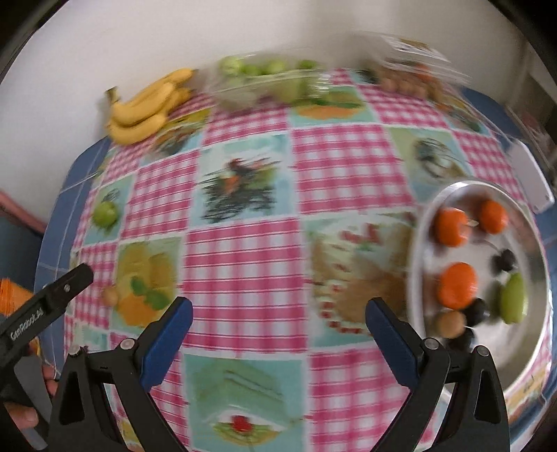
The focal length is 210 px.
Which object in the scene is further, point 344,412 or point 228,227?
point 228,227

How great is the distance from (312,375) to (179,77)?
18.94 inches

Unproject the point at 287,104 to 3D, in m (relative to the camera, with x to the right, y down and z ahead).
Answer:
(0.015, -0.197, 0.269)

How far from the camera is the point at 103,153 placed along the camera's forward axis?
0.36 metres

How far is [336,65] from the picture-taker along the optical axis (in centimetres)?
30.1

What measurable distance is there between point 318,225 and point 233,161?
132 mm

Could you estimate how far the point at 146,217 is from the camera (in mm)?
243

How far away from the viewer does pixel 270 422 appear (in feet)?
0.45

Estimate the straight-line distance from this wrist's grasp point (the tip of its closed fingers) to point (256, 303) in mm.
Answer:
59

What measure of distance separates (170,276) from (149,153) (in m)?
0.23

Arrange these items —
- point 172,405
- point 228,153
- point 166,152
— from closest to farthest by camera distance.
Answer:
point 172,405, point 228,153, point 166,152

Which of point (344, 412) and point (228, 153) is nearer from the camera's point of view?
point (344, 412)

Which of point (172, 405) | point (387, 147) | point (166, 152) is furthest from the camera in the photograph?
point (166, 152)

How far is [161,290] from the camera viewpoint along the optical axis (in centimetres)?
20.2

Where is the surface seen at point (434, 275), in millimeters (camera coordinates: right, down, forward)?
(145, 34, 156)

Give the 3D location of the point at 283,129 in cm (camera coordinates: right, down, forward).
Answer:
(0.8, -14.1, 25.0)

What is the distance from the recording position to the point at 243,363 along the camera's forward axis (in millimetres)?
162

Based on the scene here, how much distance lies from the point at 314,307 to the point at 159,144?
0.34 meters

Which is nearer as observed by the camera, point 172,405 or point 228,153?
point 172,405

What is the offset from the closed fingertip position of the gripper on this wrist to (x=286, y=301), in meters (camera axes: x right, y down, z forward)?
(0.007, 0.017, 0.048)

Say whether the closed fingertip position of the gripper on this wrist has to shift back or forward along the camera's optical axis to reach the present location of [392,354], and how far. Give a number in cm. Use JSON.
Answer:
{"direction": "back", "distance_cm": 5.7}

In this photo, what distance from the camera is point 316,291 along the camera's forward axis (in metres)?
0.18

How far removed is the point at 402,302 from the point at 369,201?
0.10 m

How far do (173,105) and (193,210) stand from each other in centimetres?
25.8

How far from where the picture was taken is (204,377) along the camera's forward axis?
161 mm

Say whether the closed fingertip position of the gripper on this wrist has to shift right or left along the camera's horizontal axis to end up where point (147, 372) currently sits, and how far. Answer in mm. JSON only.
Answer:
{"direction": "left", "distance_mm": 48}

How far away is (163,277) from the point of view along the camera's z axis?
0.21 metres
